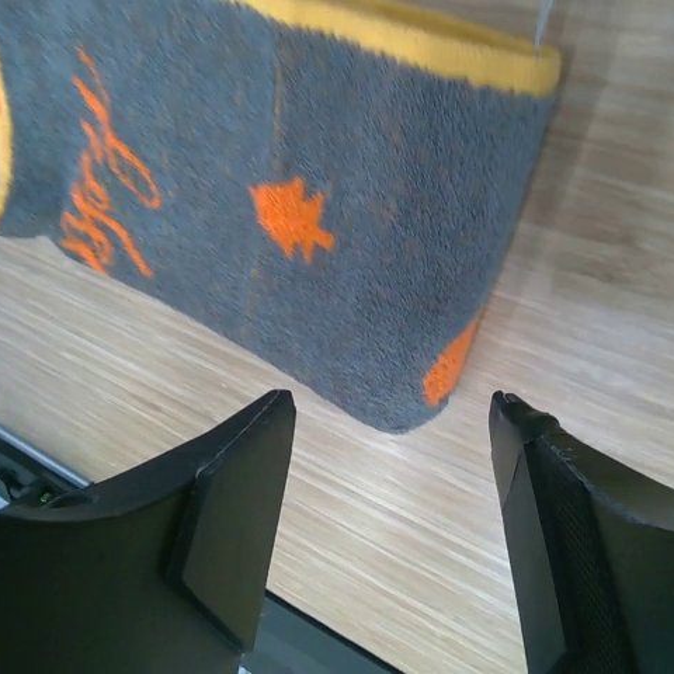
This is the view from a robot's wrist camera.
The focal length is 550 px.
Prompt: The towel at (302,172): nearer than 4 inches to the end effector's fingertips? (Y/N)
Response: Y.

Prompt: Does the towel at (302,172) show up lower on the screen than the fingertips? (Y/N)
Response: N.

